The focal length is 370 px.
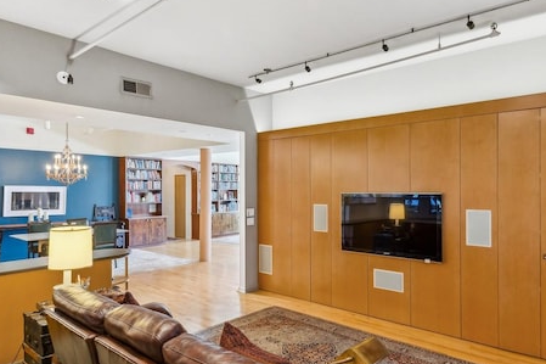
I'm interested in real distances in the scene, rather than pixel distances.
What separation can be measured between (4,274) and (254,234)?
3.37 meters

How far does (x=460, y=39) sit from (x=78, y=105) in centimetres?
409

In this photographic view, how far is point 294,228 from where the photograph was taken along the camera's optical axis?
5.54 m

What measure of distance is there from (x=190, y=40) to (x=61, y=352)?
309 centimetres

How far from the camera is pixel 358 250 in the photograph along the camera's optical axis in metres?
4.77

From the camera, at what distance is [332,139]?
513 cm

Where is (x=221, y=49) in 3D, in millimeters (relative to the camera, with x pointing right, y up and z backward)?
(-567, 1471, -4244)

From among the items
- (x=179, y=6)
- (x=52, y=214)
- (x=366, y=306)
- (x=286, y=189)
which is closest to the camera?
(x=179, y=6)

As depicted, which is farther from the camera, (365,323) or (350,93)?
(350,93)

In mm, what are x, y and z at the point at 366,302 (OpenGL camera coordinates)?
(1220, -1570, -4714)

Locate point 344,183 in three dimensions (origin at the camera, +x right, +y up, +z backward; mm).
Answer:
(968, -25, -4973)

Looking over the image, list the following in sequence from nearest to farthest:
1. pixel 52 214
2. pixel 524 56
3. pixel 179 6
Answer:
pixel 179 6 → pixel 524 56 → pixel 52 214

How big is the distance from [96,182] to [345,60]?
8.23m

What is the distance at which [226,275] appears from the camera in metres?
7.03

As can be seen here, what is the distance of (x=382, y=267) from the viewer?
180 inches

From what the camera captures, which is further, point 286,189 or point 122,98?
point 286,189

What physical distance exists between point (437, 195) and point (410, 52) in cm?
170

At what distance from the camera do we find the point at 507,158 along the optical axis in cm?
375

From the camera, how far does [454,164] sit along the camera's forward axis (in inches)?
160

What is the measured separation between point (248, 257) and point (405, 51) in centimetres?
366

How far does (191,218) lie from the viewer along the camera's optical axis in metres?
12.0

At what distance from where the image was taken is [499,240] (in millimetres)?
3773
